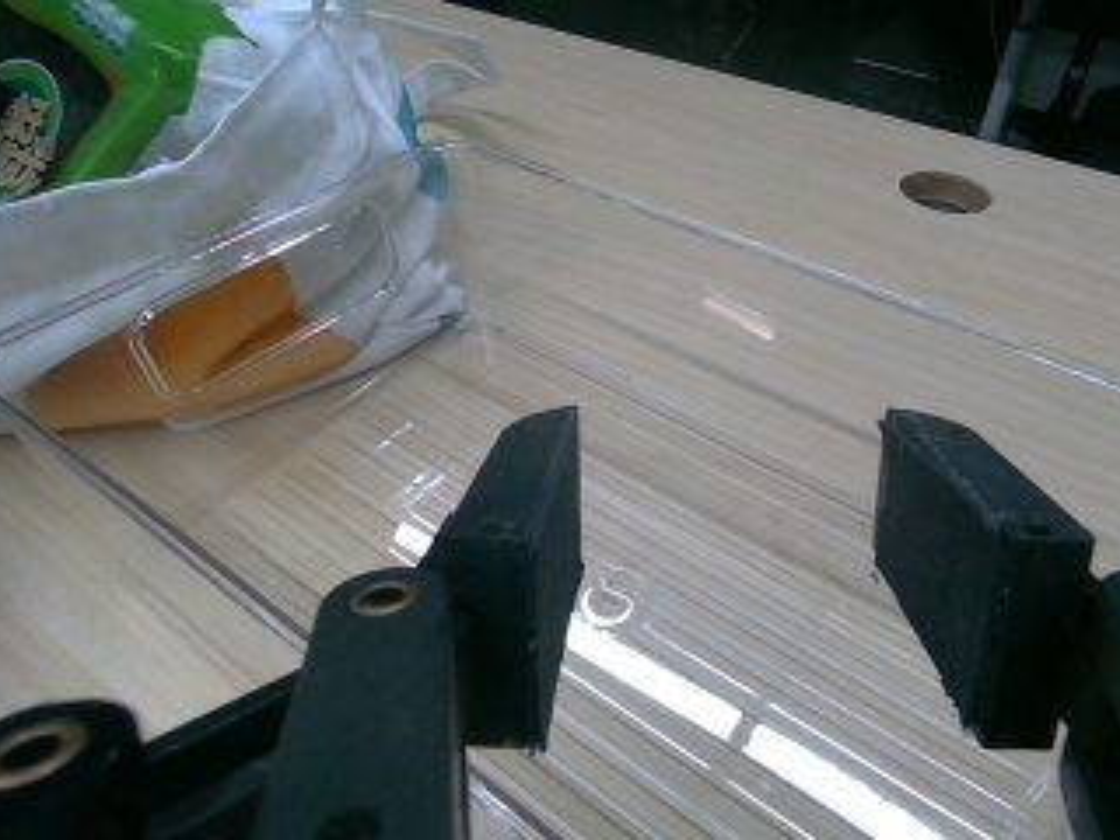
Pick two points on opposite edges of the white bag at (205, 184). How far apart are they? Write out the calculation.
Physical span ≈ 12.6 cm
Edges: (199, 60), (218, 413)
Span in the image = √((218 − 199)² + (413 − 60)²) = 354 px
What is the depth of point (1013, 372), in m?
0.303
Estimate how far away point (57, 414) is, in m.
0.246
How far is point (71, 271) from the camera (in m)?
0.200
